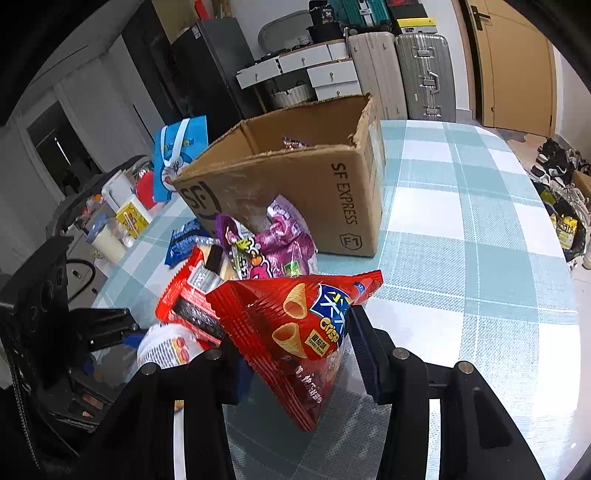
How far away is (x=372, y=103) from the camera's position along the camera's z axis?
204mm

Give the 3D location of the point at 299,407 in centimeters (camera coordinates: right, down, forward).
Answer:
(-0.4, 7.8, 9.8)

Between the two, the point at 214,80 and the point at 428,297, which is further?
the point at 214,80

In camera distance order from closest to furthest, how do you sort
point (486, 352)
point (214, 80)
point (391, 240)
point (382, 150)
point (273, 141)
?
1. point (486, 352)
2. point (391, 240)
3. point (382, 150)
4. point (273, 141)
5. point (214, 80)

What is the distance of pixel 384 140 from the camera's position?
39.1 centimetres

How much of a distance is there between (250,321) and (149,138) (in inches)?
158.53

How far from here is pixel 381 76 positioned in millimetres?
1314

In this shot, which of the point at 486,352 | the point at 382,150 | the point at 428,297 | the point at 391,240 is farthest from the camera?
the point at 382,150

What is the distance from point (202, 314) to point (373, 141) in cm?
22.5

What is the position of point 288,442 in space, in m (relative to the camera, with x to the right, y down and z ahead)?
(-0.014, 0.145, 0.132)

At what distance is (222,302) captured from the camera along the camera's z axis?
0.285 ft

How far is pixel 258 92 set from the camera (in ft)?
6.208

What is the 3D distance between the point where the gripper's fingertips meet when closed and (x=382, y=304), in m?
0.091

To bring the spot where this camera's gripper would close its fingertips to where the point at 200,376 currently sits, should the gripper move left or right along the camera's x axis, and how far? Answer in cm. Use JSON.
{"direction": "left", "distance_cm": 4.3}

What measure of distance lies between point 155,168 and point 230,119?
1876 mm

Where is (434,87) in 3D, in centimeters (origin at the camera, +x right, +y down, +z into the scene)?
(97.3, -127.6, 115.7)

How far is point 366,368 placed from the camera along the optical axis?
0.286 ft

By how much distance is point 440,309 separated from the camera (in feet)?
0.551

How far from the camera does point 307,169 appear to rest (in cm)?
16.1

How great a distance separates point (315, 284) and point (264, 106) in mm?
2534

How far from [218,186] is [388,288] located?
19.4 cm

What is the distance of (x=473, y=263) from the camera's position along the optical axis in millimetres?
182

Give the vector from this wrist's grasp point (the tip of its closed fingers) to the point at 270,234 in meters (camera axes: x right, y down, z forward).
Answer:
(-0.033, -0.055, 0.071)

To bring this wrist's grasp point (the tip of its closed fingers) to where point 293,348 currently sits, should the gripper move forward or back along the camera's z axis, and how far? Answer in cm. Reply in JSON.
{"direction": "back", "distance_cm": 3.2}

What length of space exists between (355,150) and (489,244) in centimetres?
18.2

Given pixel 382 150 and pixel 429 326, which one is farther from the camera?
pixel 382 150

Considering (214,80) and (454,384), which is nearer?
(454,384)
